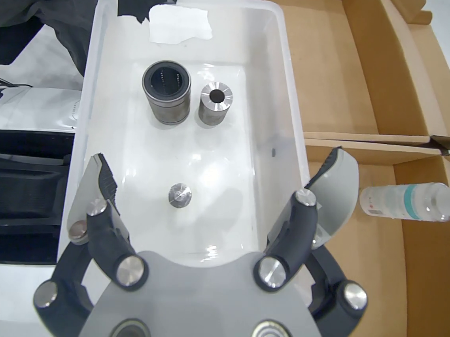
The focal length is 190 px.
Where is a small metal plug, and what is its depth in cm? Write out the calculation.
Position in the image: (178, 194)
Endpoints: (179, 183), (179, 208)
Apparent span = 208 − 183 = 25 px
Physical span ≈ 2.5 cm
Depth = focal length × physical span / apparent span = 190 × 2.5 / 25 = 19.0 cm
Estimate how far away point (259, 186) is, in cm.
24.9
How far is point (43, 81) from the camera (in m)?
0.832
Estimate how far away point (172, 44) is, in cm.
25.4
